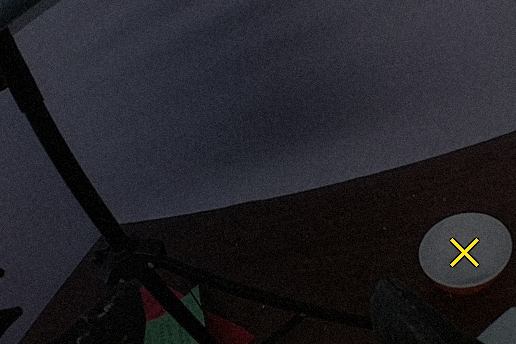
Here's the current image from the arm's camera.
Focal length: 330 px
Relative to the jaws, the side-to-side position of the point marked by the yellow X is 10.7 inches to the right.
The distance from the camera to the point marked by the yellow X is 13.5 inches.
